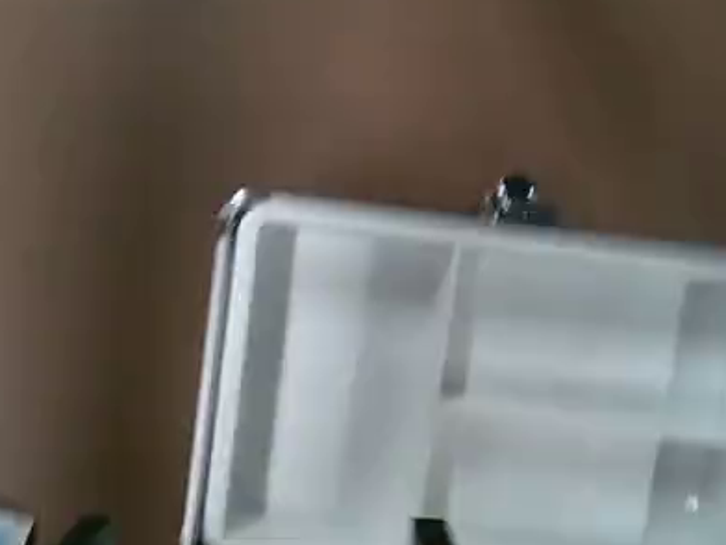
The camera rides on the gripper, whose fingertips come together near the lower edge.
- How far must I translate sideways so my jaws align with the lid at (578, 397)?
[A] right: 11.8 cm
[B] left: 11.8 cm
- A
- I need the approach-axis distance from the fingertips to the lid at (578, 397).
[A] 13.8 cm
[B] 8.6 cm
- A
